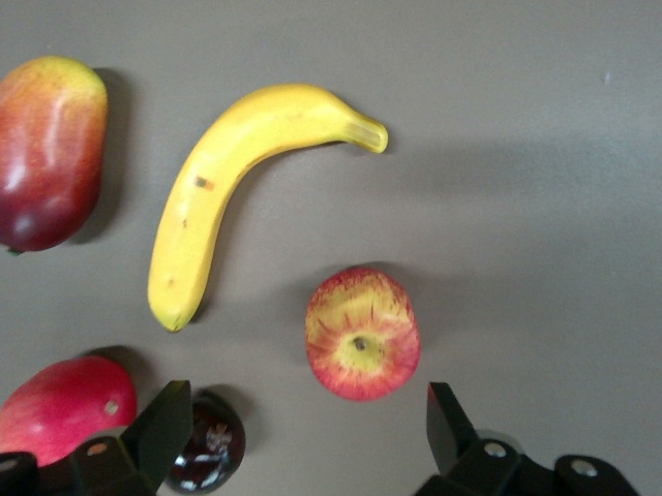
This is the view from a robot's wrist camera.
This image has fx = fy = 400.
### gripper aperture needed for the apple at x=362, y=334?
Roughly 6.2 cm

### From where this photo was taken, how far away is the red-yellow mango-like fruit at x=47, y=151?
Roughly 22.2 cm

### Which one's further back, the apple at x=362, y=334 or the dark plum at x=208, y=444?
The dark plum

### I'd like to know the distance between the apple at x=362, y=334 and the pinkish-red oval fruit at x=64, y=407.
Roughly 18.6 cm

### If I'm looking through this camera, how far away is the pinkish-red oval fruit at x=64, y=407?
Roughly 23.9 cm

